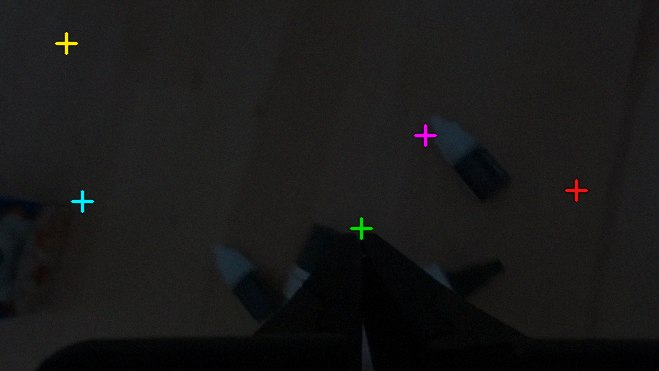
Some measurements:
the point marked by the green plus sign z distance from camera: 8.8 inches.
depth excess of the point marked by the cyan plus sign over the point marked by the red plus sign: 3.0 inches.
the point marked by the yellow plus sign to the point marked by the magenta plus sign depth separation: 3.0 inches.
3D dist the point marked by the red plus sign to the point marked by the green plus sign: 4.1 inches.
